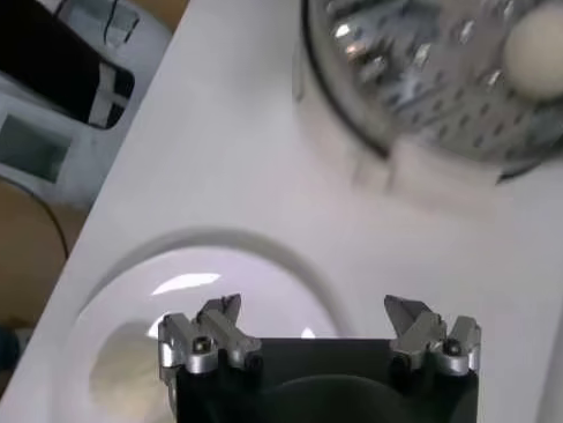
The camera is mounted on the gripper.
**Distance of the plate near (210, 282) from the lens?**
43.5cm

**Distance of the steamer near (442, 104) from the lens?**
34.2cm

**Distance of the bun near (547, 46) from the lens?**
31.3cm

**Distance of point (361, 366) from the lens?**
14.6cm

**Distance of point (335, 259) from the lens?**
46.2cm

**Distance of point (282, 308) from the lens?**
43.7cm

